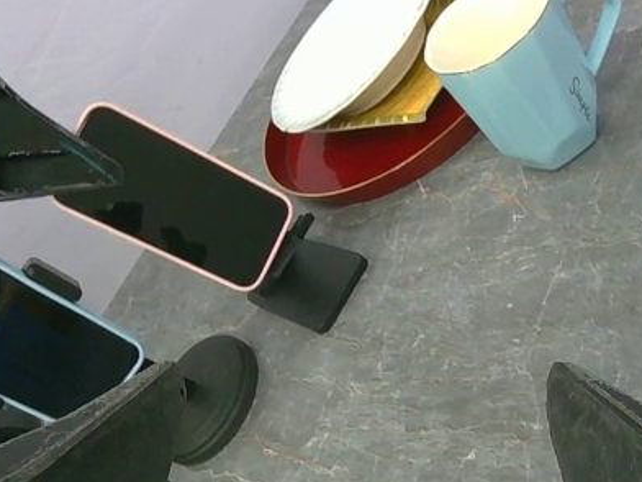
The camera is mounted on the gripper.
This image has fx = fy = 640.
Operator: From the wrist camera view, how far is the blue mug from the fingertips (meters)? A rough figure will do.
Robot: 0.26 metres from the fingertips.
Operator: If you want to line up with the phone stand located at 311,279, is it a left or a right move?
Robot: It's left for the phone stand located at 311,279.
Operator: Compute the distance along the gripper's forward axis from the finger tips to the phone stand located at 311,279. Report lengths in meters. A rough figure will do.
Robot: Looks like 0.26 metres.
